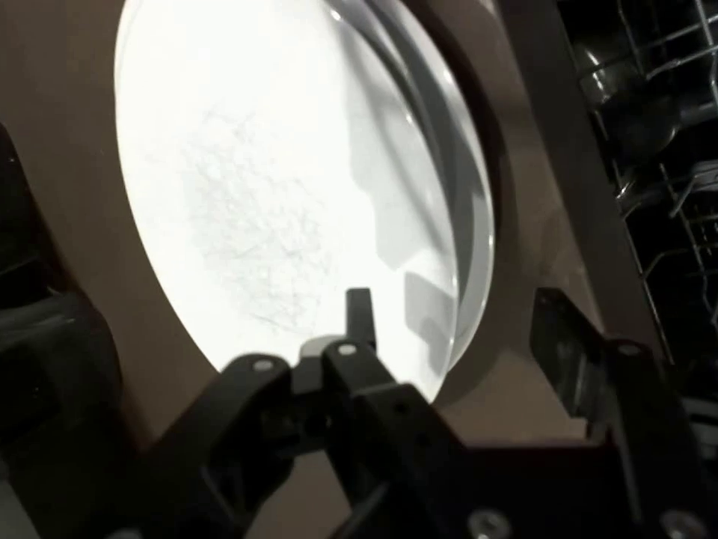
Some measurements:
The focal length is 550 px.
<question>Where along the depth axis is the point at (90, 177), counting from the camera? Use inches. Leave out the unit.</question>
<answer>15.9</answer>
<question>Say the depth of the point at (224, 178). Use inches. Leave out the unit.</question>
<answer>10.3</answer>
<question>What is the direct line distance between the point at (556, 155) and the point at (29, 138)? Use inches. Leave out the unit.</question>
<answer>17.1</answer>
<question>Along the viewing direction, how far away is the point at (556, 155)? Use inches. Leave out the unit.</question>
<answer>7.0</answer>
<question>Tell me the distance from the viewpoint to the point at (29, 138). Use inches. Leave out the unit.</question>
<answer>17.7</answer>
